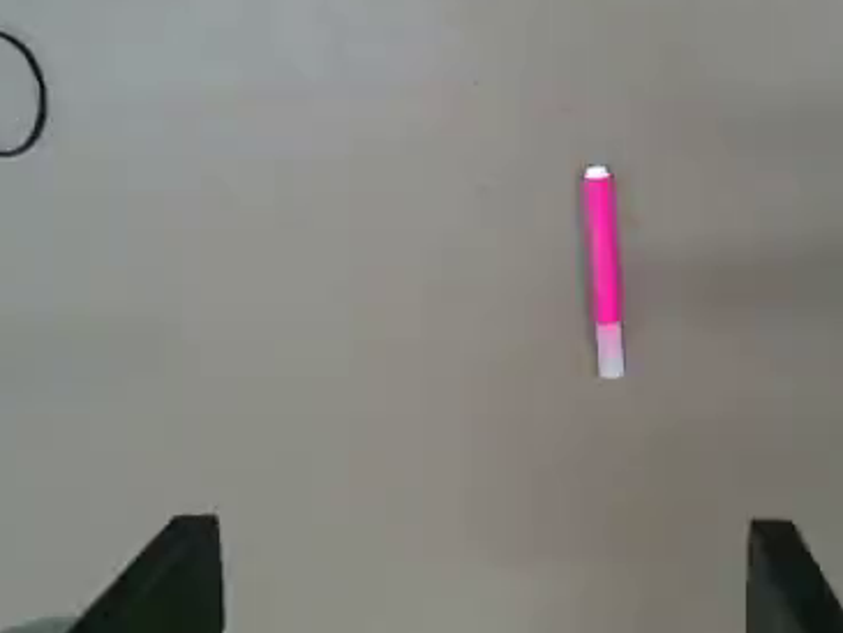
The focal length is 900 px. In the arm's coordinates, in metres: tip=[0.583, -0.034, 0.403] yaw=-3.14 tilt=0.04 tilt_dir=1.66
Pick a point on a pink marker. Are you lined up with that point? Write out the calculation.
Pink marker: pixel (603, 241)
Going straight down, the gripper lands at: (533, 217)
Offset right in the picture ≈ 0.044 m
Offset up in the picture ≈ -0.014 m
Picture right, in the arm's axes = (cos(yaw), sin(yaw)) = (cos(-3.14), sin(-3.14)) = (-1.000, -0.002)
Picture up, in the arm's axes = (-sin(yaw), cos(yaw)) = (0.002, -1.000)
Move = offset right · picture right + offset up · picture up = 0.044 · (-1.000, -0.002) + (-0.014) · (0.002, -1.000) = (-0.044, 0.014) m
Goal = tip + move = (0.583, -0.034) + (-0.044, 0.014) = (0.539, -0.020) m
Length of the move = √((-0.044)² + 0.014²) = 0.046 m
Lined up (within 0.02 m)? 0.046 ≥ 0.02, so no
